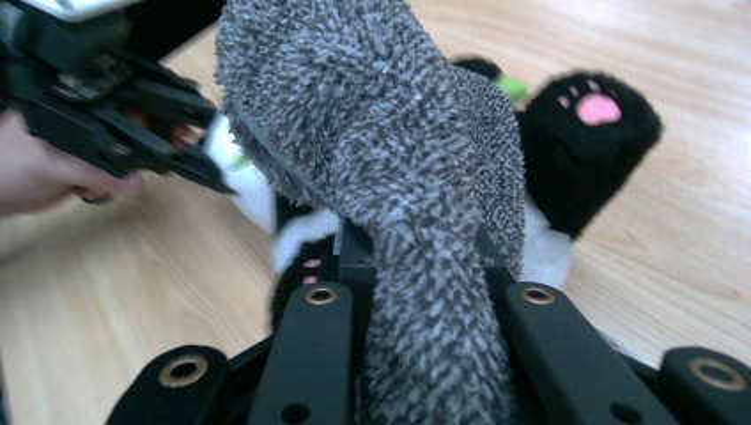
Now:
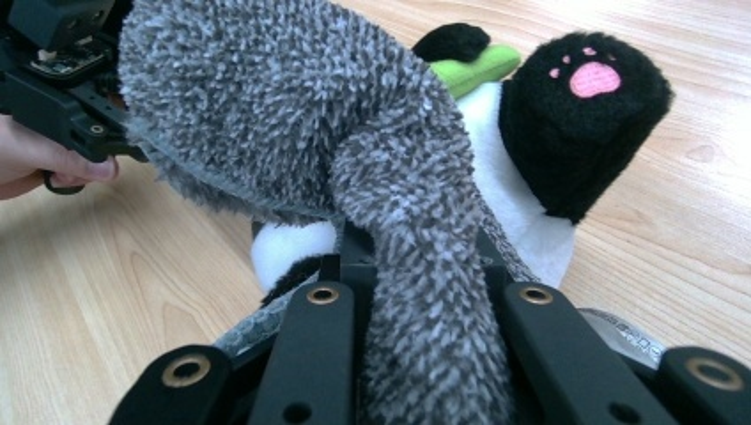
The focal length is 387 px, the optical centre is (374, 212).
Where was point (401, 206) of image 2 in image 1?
moved
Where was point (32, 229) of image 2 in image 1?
[62, 236]
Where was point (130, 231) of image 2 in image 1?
[151, 240]
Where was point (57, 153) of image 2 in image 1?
[87, 171]
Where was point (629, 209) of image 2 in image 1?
[623, 231]
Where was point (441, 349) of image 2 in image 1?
moved
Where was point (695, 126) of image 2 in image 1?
[691, 149]
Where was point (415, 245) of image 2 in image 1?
moved
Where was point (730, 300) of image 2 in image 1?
[714, 322]
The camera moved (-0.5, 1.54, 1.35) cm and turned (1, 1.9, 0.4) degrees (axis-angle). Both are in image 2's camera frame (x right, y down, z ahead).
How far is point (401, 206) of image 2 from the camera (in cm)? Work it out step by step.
In image 1: it moved, so can't triangulate
Depth by eye ≈ 8.0 cm
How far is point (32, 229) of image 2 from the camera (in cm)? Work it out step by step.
In image 1: (62, 236)
Lens distortion: small
Without the rotation = (62, 236) rotated by (-1, -1.9, -0.4) degrees = (40, 246)
Parallax in y = 246 - 229 = 17 px
Pixels from centre = 246 - 212 = 34 px
Depth = (focal length × move down - pixels from centre × move ahead) / parallax = (387 × 1.54 - 34 × 1.35) / 17 = (595.98 - 45.9) / 17 = 550.08 / 17 = 32.4 cm
